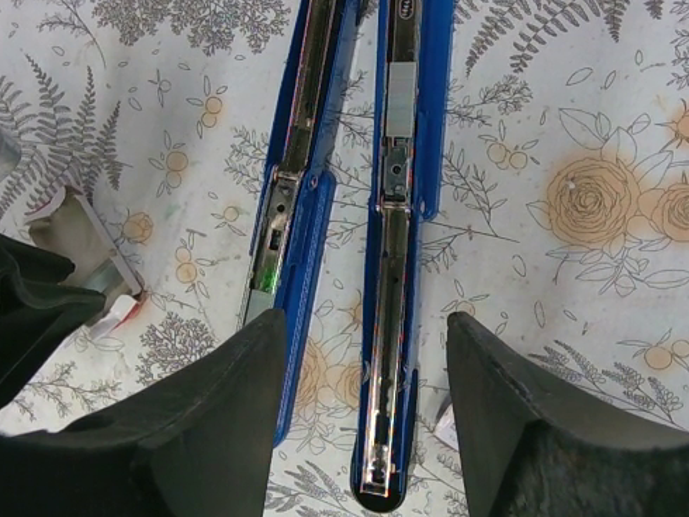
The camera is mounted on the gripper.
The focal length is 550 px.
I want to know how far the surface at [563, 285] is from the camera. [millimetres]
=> 253 millimetres
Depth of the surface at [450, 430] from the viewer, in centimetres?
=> 25.6 centimetres
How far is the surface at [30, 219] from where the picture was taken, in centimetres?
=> 31.9 centimetres
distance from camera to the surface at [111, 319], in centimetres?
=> 31.2 centimetres
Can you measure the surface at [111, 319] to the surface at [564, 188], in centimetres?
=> 24.9 centimetres
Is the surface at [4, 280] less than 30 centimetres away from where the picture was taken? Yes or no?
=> yes
